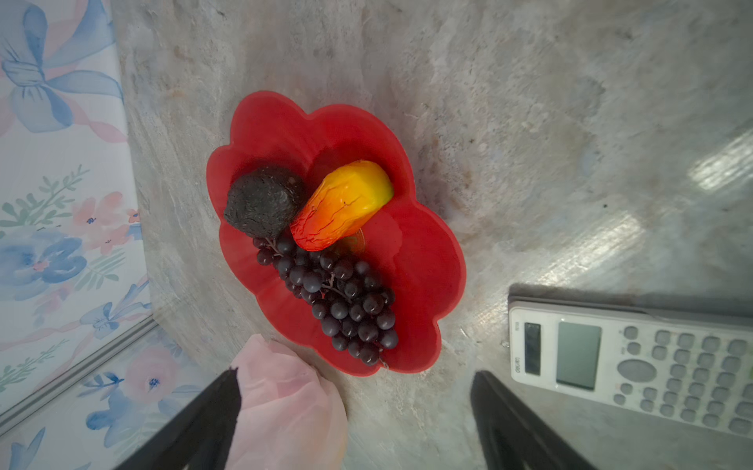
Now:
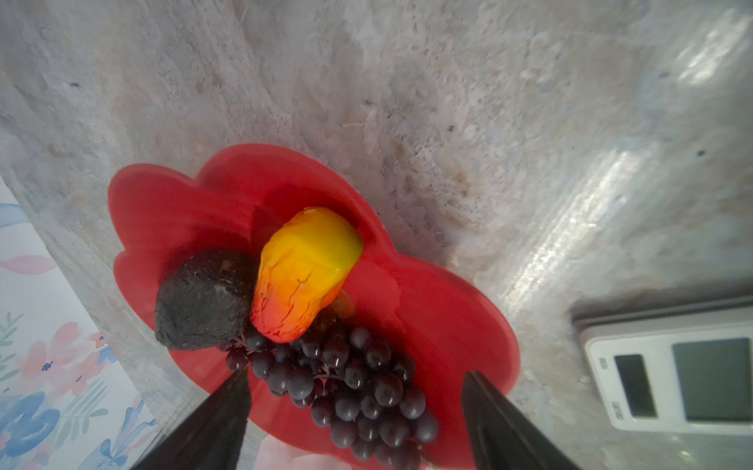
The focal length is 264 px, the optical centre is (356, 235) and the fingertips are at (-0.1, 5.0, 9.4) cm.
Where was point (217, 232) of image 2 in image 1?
[288, 156]
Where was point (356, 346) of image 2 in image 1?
[358, 271]
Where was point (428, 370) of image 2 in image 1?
[402, 304]
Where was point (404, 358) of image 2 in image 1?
[389, 290]
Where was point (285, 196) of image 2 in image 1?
[353, 147]
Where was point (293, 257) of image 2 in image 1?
[348, 185]
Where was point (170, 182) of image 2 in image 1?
[288, 111]
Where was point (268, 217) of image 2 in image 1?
[330, 158]
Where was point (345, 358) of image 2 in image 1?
[349, 275]
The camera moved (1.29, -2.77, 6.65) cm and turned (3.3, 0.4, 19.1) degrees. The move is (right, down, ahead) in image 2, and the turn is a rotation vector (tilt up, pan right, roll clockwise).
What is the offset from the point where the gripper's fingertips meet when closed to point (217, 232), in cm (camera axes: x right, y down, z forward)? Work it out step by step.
Same point in image 1: (288, 156)
Lens distortion: small
Corrected for the turn = (288, 156) rotated by (-3.3, -0.4, -19.1) degrees = (268, 198)
Shift in x = 268 - 217 = 51 px
Pixels from centre = 268 - 356 = -88 px
Depth = (focal length * move right - pixels from centre * move ahead) / shift = (264 * 1.29 - (-88) * 6.65) / 51 = (340.56 - (-585.2)) / 51 = 925.76 / 51 = 18.2 cm
Right of the camera = (x - centre x) * depth / focal length = (217 - 356) * 18.2 / 264 = -9.6 cm
Down from the camera = (y - centre y) * depth / focal length = (232 - 235) * 18.2 / 264 = -0.2 cm
Offset = (right, down, depth) - fingertips = (-9.6, -0.2, 18.2) - (-0.1, 5.0, 9.4) = (-9.5, -5.2, 8.8) cm
Would the fingertips close on that exact spot? no
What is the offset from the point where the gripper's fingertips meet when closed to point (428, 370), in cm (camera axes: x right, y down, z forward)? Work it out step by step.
Same point in image 1: (402, 304)
Lens distortion: small
Corrected for the turn = (402, 304) rotated by (-3.3, -0.4, -19.1) degrees = (424, 301)
Shift in y = 301 - 370 = -69 px
Pixels from centre = 301 - 235 = 66 px
Depth = (focal length * move down - pixels from centre * move ahead) / shift = (264 * (-2.77) - 66 * 6.65) / (-69) = (-731.28 - 438.9) / (-69) = -1170.18 / (-69) = 17.0 cm
Right of the camera: about 4.7 cm
Down from the camera: about 8.2 cm
Offset = (right, down, depth) - fingertips = (4.7, 8.2, 17.0) - (-0.1, 5.0, 9.4) = (4.8, 3.2, 7.6) cm
Would the fingertips close on that exact spot? no
